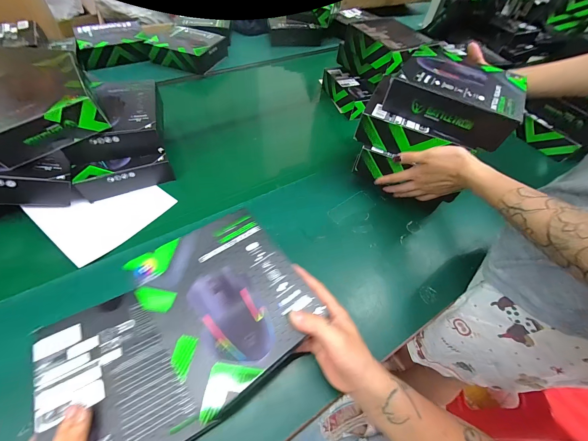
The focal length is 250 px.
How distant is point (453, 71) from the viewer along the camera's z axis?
40.2 centimetres

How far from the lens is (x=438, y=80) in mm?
382

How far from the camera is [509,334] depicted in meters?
0.34

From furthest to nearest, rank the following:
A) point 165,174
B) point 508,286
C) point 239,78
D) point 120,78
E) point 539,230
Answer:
point 239,78 → point 120,78 → point 165,174 → point 508,286 → point 539,230

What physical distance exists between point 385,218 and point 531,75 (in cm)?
39.6

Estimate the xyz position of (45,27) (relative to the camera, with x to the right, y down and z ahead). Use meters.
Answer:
(-1.243, -0.963, 1.271)

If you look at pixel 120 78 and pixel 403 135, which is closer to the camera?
pixel 403 135

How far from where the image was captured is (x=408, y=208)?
20.24 inches

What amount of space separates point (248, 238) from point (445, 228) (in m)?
0.46

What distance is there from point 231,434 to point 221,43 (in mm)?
923

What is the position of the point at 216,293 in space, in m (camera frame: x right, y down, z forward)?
(-0.087, 0.083, 0.286)

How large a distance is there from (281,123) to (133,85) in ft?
2.35

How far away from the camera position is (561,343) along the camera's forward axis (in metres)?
0.30

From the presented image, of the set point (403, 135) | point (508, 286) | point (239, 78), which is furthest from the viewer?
point (239, 78)

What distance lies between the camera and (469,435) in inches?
11.24

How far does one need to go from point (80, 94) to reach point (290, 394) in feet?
1.74

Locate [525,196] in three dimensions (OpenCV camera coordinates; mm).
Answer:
(249, -26, 273)

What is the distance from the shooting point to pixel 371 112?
41.7 centimetres

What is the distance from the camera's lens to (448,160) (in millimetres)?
366

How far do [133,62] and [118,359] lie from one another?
2.689 feet

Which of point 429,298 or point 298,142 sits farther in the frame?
point 298,142

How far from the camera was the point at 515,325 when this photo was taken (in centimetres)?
33.0

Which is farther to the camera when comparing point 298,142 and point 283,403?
point 298,142
